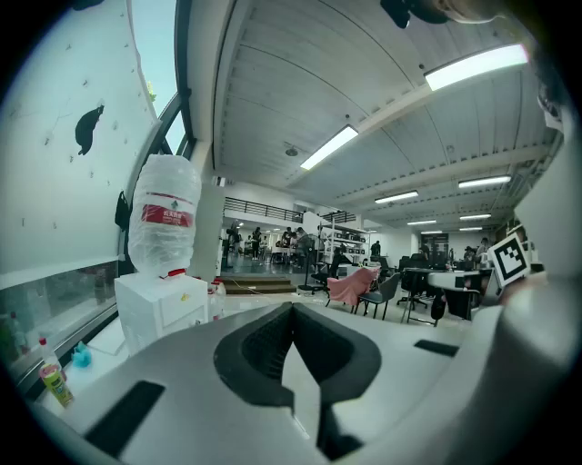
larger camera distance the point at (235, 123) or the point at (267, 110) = the point at (235, 123)
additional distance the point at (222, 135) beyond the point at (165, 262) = 1.65 metres
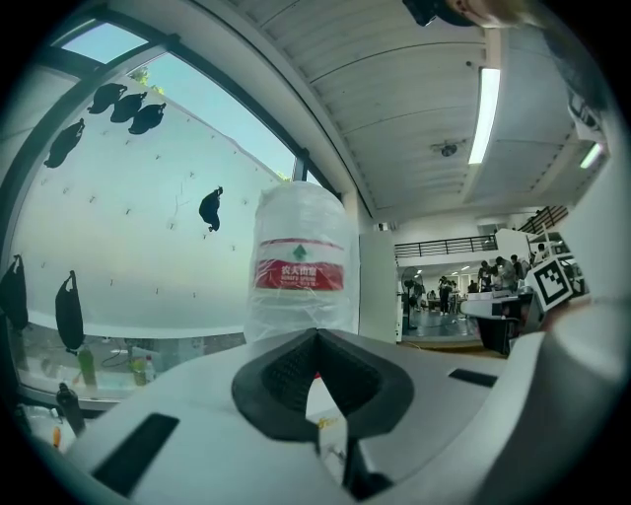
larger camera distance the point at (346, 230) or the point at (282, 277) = the point at (346, 230)
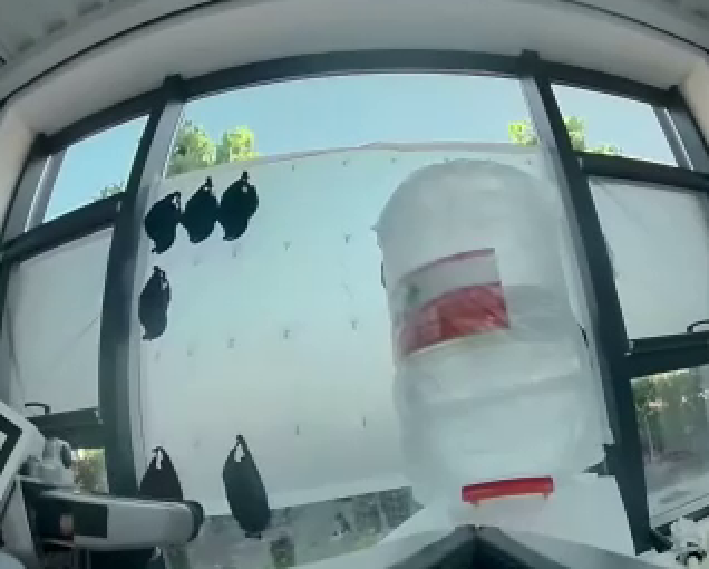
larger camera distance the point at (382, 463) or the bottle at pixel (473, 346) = the point at (382, 463)
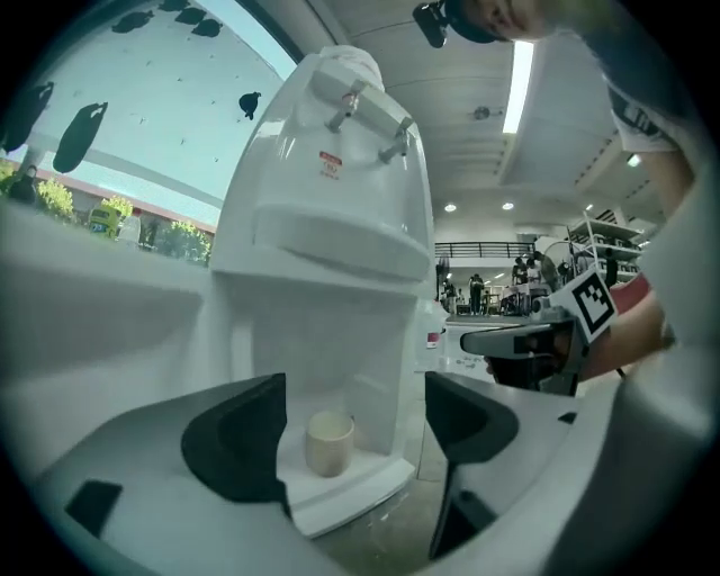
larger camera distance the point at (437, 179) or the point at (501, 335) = the point at (437, 179)
